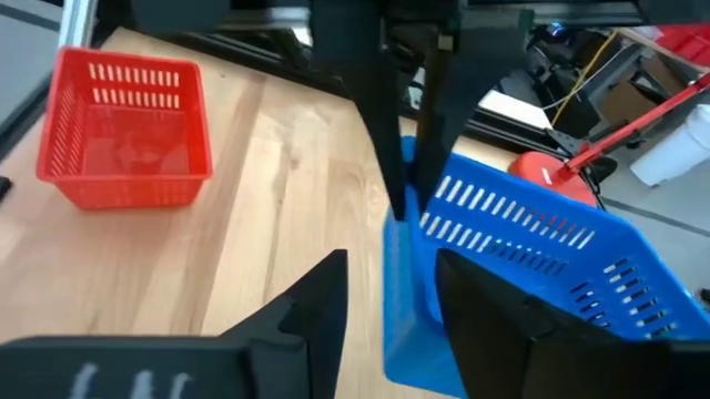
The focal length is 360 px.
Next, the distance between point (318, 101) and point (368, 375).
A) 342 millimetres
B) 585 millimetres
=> A) 342 millimetres
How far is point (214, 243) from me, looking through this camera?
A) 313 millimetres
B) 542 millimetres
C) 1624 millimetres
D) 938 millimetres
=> A) 313 millimetres
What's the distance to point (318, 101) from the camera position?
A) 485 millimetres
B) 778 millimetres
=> A) 485 millimetres
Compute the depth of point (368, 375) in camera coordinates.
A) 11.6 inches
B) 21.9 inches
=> A) 11.6 inches
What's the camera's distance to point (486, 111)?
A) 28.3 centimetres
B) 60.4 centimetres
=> B) 60.4 centimetres
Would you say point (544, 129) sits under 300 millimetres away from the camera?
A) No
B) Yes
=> A) No
